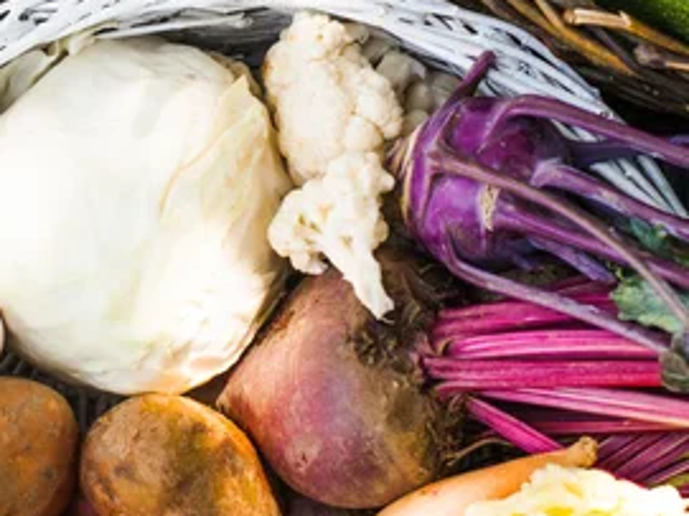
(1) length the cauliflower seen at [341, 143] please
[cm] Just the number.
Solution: 13.5
